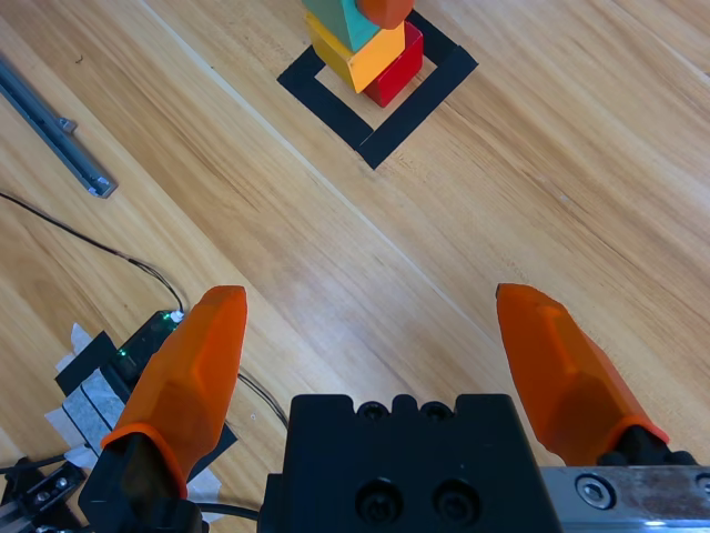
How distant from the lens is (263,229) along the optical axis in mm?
316

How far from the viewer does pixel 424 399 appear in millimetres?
293

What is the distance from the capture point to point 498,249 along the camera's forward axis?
0.952 ft

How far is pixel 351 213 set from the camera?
0.31 metres

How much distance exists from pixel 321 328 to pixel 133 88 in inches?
9.41

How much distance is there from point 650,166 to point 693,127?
0.117 feet

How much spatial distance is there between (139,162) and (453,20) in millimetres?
255

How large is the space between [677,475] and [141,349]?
0.32 m

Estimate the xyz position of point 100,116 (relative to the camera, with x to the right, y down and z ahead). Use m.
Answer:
(-0.201, -0.126, 0.340)

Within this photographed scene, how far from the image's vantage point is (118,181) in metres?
0.34

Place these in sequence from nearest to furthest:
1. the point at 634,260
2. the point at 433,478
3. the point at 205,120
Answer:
1. the point at 433,478
2. the point at 634,260
3. the point at 205,120

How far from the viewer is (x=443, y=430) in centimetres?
7.8

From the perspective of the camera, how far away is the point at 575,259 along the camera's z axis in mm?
282

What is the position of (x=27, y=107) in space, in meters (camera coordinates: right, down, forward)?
(-0.255, -0.131, 0.335)

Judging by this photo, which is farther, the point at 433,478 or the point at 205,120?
the point at 205,120

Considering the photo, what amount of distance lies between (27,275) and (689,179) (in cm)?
48.4

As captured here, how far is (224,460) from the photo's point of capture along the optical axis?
312 mm

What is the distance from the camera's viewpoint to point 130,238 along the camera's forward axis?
331 mm

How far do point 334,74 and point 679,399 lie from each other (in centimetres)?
31.5

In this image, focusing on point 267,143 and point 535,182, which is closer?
point 535,182

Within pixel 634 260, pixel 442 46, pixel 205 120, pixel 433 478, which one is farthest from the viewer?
pixel 205 120

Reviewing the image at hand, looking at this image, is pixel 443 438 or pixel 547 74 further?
pixel 547 74

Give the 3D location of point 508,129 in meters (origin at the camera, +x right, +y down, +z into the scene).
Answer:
(0.104, -0.099, 0.293)
